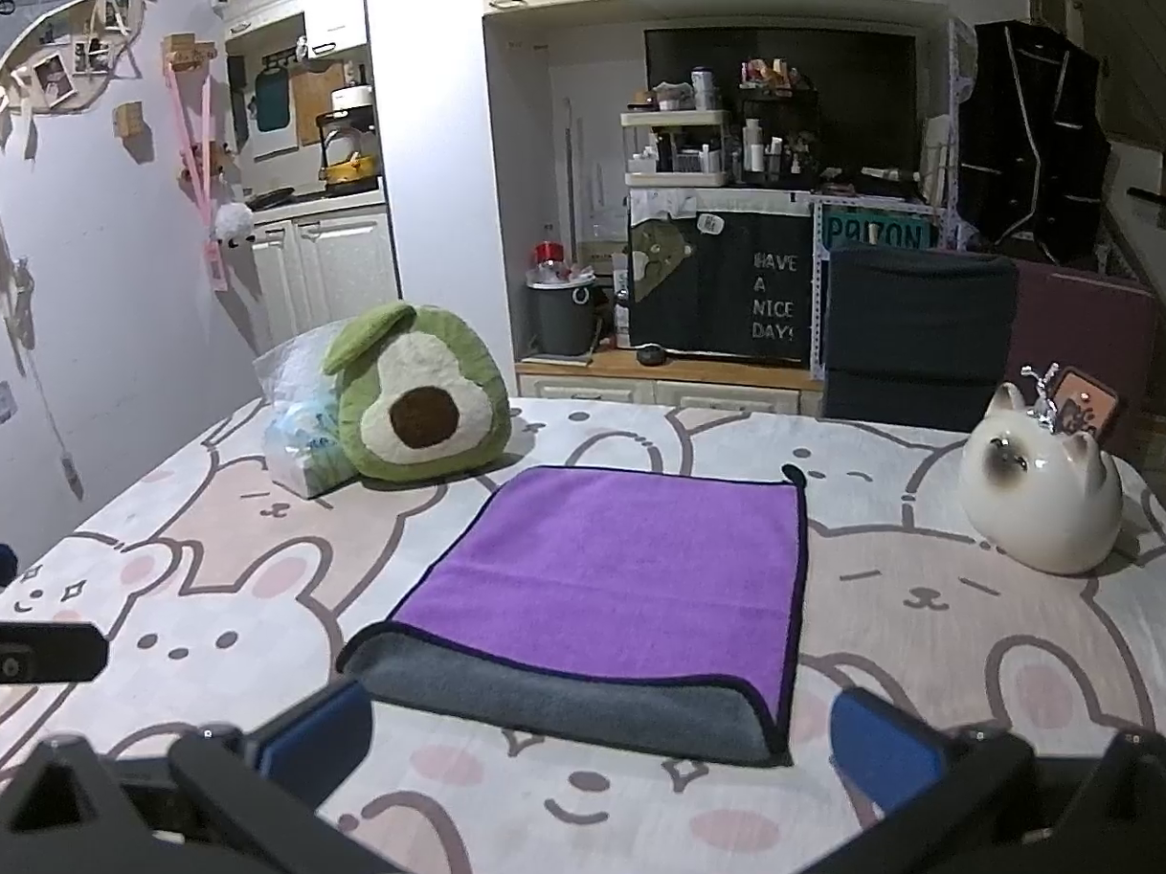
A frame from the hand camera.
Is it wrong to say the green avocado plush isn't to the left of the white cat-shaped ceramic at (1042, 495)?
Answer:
yes
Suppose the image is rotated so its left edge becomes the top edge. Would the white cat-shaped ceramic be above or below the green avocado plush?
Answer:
below
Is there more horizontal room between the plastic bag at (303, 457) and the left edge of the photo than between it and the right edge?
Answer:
no
